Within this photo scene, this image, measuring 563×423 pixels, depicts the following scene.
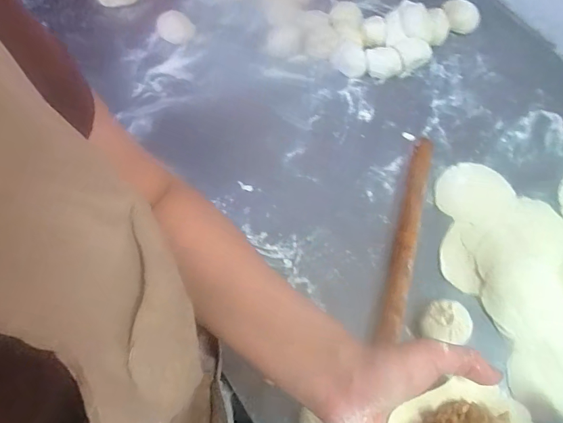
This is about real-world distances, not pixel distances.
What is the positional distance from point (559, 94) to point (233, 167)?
56.6cm

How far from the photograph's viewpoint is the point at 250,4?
811mm

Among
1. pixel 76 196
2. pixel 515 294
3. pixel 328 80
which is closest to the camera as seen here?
pixel 76 196

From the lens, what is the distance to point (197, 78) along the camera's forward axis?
0.76 m

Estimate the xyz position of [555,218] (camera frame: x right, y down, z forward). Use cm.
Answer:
(41.3, 1.0, 56.9)

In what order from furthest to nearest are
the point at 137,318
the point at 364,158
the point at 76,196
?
the point at 364,158 → the point at 137,318 → the point at 76,196

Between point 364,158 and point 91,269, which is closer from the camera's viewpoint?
point 91,269

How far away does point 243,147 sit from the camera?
679mm

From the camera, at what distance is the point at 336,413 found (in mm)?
254

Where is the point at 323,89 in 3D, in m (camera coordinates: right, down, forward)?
(0.077, -0.211, 0.720)

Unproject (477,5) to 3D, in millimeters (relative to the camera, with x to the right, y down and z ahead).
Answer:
(365, -383, 735)

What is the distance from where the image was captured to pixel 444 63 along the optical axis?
72.3cm

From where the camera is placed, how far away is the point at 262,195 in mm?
642

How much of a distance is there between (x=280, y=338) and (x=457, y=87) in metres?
0.60

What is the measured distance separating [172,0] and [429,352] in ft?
2.67

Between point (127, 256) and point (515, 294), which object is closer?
point (127, 256)

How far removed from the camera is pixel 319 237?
1.992 ft

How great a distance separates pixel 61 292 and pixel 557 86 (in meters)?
0.78

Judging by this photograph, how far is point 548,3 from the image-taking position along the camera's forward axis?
0.68 m

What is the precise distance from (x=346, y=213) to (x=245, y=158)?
0.18 meters

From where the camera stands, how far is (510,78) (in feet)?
2.24

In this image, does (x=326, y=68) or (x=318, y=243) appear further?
(x=326, y=68)

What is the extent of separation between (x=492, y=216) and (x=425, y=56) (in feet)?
1.01
